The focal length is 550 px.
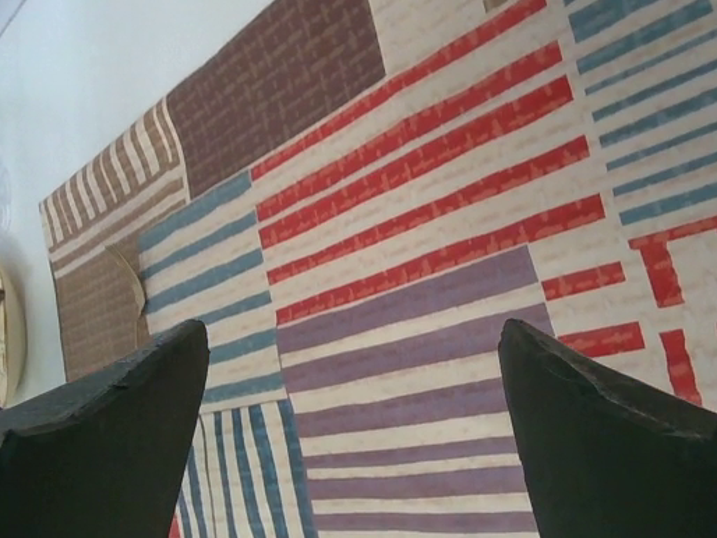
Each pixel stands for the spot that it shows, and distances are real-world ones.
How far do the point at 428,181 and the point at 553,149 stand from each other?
6.1 centimetres

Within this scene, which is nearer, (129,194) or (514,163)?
(514,163)

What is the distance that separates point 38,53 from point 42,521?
0.647 meters

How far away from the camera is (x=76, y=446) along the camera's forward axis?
78 mm

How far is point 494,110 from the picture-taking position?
0.243 m

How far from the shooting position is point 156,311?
0.424 metres

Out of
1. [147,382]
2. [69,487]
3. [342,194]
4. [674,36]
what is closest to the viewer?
[69,487]

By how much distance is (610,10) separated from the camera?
0.693ft

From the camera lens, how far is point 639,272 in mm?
206

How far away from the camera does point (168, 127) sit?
0.409m

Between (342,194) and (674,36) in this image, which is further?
(342,194)

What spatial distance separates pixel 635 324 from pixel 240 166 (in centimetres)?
25.4

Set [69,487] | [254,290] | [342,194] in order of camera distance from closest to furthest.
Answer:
[69,487] < [342,194] < [254,290]

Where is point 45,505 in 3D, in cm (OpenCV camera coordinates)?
(-4.1, 3.1, 7.1)

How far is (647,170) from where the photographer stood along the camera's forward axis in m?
0.203

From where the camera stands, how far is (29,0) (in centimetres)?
59.2

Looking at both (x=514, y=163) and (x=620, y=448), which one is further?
(x=514, y=163)

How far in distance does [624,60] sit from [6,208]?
26.38 inches

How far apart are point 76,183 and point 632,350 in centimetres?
49.4

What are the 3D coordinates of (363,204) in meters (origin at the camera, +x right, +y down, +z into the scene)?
(0.003, -0.035, 0.291)

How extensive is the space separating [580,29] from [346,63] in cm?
12.6

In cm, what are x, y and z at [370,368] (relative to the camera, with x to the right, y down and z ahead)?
(0.6, 5.3, 28.9)

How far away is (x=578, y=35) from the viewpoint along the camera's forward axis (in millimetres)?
219
